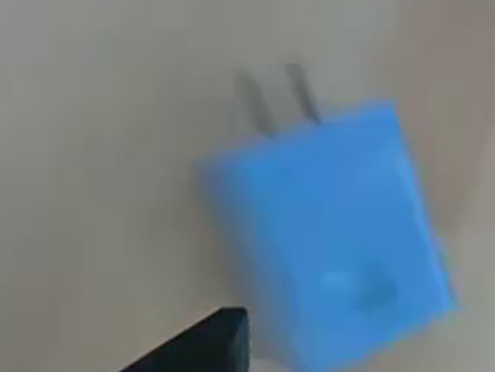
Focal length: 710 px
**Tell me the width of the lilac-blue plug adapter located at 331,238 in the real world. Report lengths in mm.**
approx. 50 mm

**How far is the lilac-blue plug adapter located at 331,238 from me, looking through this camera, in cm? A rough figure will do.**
approx. 16 cm

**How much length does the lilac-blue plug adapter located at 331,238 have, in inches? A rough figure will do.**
approx. 3 in

